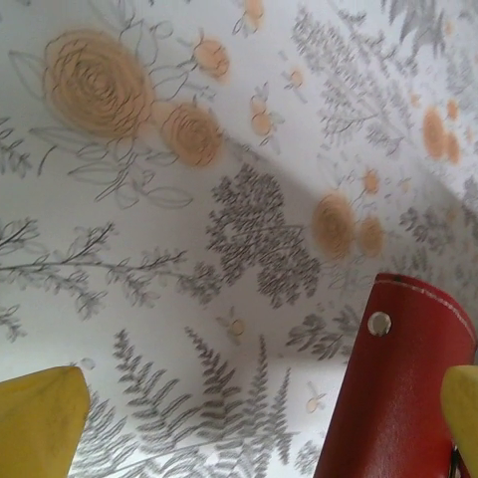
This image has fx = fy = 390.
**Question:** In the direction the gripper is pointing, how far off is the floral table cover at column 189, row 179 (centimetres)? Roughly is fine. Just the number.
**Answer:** 9

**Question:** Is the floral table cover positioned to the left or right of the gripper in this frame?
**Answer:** left

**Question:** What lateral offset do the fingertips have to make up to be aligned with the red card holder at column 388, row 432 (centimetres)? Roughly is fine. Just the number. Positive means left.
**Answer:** -3

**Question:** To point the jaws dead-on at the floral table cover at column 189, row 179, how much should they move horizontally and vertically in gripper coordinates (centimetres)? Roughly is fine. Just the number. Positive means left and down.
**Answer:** [4, -2]

